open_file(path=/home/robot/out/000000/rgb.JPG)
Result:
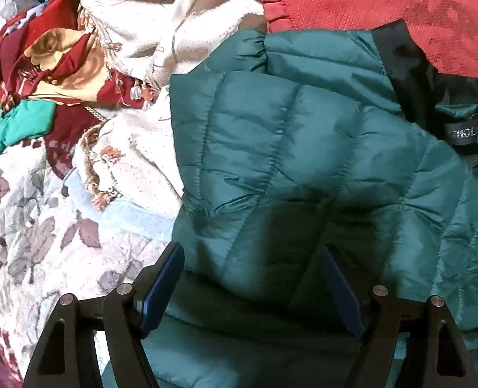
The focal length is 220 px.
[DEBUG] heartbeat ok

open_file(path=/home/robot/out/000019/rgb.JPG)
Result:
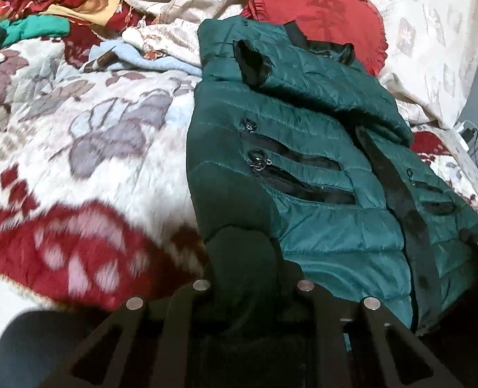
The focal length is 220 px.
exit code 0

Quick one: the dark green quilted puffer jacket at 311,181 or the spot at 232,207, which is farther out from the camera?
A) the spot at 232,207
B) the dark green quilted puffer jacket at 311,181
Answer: B
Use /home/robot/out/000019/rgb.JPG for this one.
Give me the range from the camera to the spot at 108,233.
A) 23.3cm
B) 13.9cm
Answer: B
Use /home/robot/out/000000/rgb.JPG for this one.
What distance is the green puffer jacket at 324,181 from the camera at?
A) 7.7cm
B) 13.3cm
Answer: B
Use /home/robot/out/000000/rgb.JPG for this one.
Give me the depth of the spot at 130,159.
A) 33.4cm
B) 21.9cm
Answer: B
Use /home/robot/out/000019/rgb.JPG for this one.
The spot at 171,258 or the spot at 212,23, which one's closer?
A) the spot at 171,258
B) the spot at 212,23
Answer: A
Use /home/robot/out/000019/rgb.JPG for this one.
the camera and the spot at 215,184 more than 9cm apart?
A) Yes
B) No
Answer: A
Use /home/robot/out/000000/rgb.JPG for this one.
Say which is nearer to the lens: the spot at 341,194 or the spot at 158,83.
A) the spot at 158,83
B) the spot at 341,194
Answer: B
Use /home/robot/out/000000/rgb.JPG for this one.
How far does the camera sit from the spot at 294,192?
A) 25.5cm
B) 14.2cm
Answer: B
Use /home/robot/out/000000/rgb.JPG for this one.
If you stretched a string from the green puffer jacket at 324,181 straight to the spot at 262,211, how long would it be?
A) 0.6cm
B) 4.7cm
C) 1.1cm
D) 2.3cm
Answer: B
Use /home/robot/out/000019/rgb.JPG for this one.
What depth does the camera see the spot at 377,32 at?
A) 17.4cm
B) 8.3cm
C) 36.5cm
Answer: C
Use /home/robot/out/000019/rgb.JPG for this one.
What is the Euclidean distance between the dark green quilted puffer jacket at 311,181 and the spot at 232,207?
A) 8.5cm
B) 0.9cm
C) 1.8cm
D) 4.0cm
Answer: A
